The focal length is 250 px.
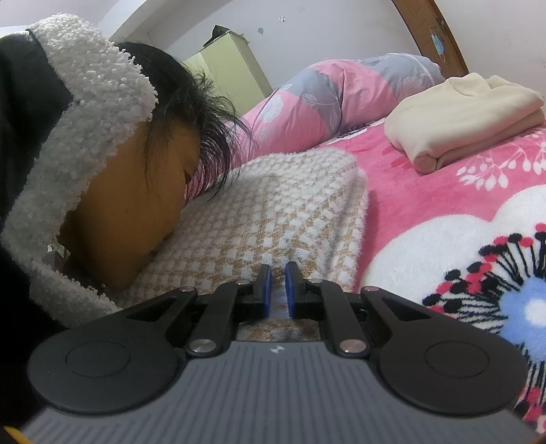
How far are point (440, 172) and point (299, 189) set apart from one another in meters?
0.177

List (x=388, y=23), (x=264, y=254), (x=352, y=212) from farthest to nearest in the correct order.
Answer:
1. (x=388, y=23)
2. (x=352, y=212)
3. (x=264, y=254)

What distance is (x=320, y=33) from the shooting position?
2.222 m

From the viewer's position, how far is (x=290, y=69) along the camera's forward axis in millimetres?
2478

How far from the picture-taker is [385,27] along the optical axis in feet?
6.590

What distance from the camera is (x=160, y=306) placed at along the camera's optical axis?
7.5cm

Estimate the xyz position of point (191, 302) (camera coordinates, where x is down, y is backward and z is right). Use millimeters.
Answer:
(31, -78, -28)

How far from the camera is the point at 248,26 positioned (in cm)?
235.4

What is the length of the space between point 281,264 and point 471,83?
0.469m

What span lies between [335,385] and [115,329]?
58 mm

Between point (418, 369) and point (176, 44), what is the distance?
3.545m

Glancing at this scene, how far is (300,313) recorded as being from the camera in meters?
0.088

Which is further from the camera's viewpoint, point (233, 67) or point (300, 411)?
point (233, 67)

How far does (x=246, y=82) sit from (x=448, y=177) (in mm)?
2391

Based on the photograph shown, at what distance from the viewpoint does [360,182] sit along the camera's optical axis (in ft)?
0.701

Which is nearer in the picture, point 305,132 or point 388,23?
point 305,132

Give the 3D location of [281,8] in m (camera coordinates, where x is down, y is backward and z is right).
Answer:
(-2.255, -2.178, 0.085)

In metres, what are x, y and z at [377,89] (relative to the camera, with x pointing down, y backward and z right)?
(-0.409, -0.740, 0.352)

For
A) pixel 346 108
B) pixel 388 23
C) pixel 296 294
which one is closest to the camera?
pixel 296 294

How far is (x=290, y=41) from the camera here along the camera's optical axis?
2.340 m

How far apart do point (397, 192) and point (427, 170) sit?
55 millimetres

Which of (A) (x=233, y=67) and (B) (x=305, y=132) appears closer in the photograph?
(B) (x=305, y=132)

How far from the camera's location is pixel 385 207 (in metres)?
0.249
